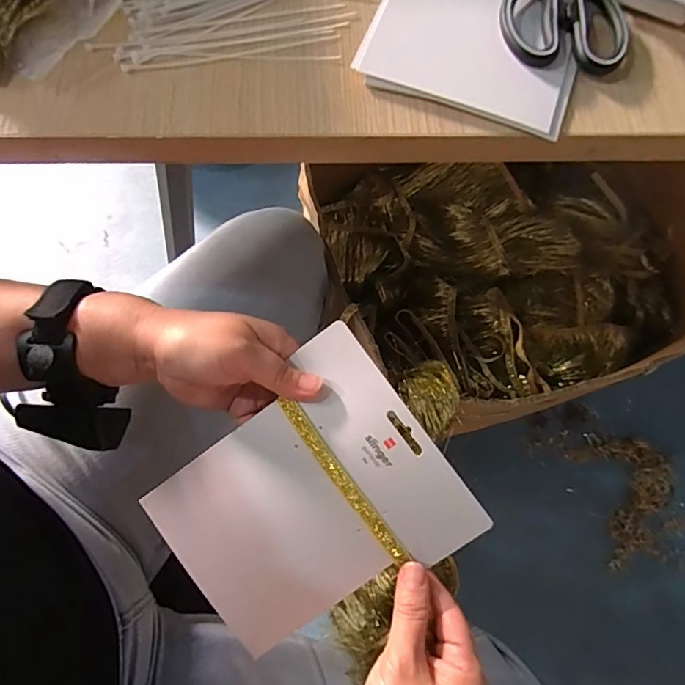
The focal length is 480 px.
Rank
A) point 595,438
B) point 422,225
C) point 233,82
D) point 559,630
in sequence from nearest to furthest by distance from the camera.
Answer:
point 233,82, point 422,225, point 559,630, point 595,438

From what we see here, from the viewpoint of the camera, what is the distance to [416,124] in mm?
310

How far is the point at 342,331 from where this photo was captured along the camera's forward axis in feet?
1.012

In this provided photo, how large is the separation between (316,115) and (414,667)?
0.337 meters

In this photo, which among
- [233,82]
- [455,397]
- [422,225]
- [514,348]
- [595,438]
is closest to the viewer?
[233,82]

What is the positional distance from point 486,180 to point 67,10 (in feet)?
1.929

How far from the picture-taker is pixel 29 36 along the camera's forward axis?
1.021 ft

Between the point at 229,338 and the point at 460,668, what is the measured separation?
23.4 centimetres

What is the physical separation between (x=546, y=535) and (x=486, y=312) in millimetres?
529

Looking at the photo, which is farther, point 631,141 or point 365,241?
point 365,241

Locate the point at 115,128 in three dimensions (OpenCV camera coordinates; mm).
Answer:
(-140, -132, 295)

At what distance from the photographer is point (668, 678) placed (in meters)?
0.833

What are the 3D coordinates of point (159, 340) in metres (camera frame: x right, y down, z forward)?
(-0.112, -0.001, 0.292)

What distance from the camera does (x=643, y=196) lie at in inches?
28.83

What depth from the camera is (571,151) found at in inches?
12.74

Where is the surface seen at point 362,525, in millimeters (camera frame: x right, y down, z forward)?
(13, 117, 305)

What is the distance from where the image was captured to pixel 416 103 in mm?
312

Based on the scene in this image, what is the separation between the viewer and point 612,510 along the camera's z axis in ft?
3.033

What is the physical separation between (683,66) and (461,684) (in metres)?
0.424

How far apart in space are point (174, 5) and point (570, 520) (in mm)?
995

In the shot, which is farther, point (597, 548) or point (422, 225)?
point (597, 548)

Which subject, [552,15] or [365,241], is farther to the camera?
[365,241]

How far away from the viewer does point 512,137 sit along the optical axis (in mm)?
309
